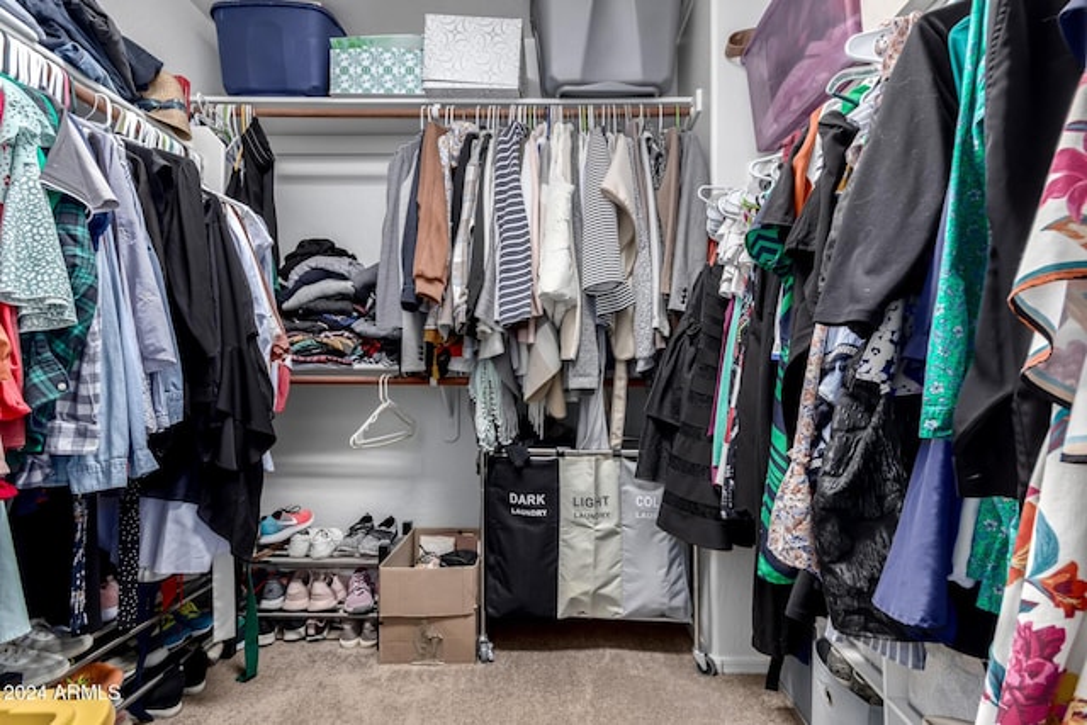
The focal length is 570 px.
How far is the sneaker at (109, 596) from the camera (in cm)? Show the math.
Edge pixels: (109, 576), (109, 621)
Actual span parallel to the image plane ≈ 11.2 cm
Span in pixels = 621 − 576 = 45 px
Distance from the camera = focal length × actual span / span in pixels = 570 × 11.2 / 45 = 141.9 cm
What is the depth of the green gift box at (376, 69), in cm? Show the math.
Edge pixels: (329, 66), (422, 65)
Actual span parallel to the image plane ≈ 33.7 cm
Span in pixels = √((422 − 329)² + (66 − 65)²) = 93 px
Distance from the camera = focal length × actual span / span in pixels = 570 × 33.7 / 93 = 206.5 cm
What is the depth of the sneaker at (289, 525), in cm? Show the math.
Edge pixels: (258, 539), (313, 513)
Actual span parallel to the image plane ≈ 23.2 cm
Span in pixels = √((313 − 258)² + (539 − 513)²) = 61 px
Distance from the camera = focal length × actual span / span in pixels = 570 × 23.2 / 61 = 216.8 cm
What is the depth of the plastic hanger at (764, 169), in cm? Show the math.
Edge pixels: (747, 167), (780, 167)
Actual span parallel to the image plane ≈ 8.7 cm
Span in pixels = 780 − 747 = 33 px
Distance from the camera = focal length × actual span / span in pixels = 570 × 8.7 / 33 = 150.3 cm
